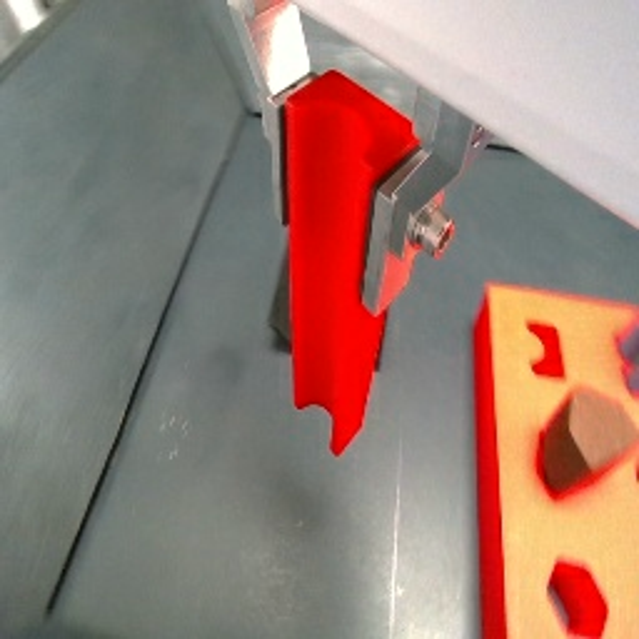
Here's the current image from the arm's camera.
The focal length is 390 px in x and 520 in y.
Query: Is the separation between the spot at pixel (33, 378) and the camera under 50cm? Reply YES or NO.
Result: YES
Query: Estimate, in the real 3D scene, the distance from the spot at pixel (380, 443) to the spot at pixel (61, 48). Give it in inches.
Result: roughly 16in
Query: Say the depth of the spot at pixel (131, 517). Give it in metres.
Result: roughly 0.32m
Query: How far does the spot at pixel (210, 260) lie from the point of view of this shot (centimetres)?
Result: roughly 45cm
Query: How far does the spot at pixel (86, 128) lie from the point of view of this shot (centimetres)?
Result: roughly 39cm
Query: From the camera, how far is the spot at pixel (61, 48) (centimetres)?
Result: roughly 38cm
